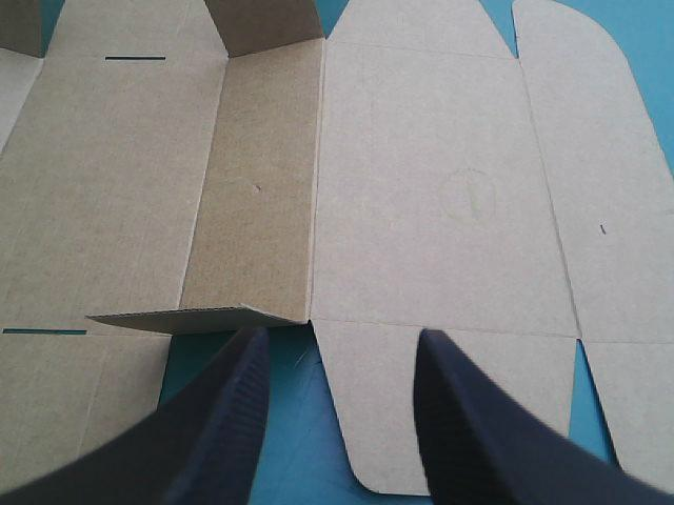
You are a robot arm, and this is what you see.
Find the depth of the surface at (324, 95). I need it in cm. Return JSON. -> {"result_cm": 47.4}
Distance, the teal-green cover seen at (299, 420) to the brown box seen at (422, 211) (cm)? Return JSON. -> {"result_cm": 18.0}
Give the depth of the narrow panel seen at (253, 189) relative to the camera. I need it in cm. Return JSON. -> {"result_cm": 41.8}
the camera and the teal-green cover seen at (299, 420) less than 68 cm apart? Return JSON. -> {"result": true}
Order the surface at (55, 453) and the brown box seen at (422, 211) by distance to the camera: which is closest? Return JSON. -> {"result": "surface at (55, 453)"}
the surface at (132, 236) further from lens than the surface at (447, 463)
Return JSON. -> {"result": true}
